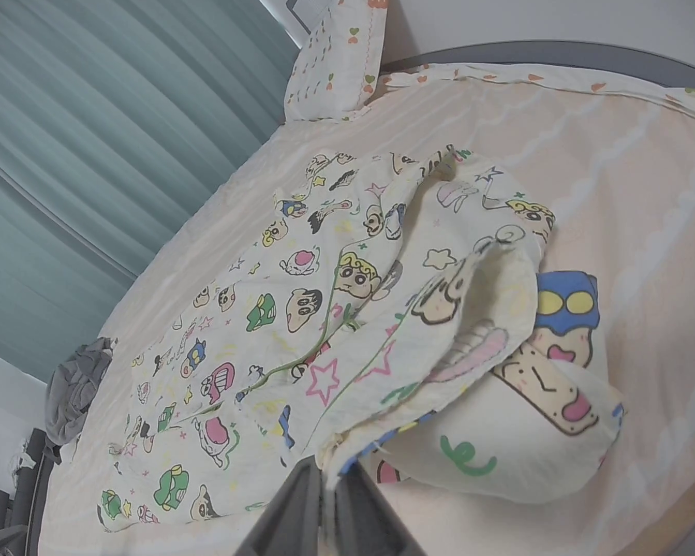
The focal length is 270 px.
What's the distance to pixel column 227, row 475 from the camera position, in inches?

6.0 in, roughly.

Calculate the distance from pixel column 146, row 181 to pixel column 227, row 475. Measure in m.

Straight line: 1.665 m.

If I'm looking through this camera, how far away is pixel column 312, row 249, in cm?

Approximately 29.5 cm.

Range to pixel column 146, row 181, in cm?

124.5 cm from the camera.

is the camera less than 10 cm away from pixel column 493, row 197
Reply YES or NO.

NO

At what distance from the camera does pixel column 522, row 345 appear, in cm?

9.1 cm, roughly.

